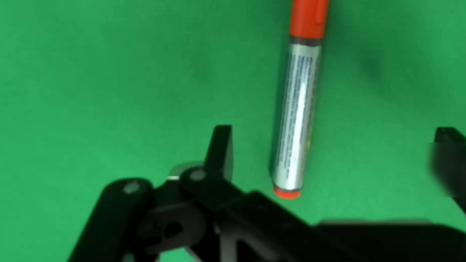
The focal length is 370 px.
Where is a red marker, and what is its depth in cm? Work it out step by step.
Location: (299, 94)
Endpoints: (285, 77), (317, 81)
Size in pixels = √((317 - 285)² + (81 - 77)²) = 32 px
True size ≈ 1.7 cm
Depth = focal length · true size / size in pixels = 370 · 1.7 / 32 = 19.7 cm
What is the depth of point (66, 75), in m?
0.20
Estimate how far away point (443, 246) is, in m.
0.09
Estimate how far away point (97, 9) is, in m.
0.19
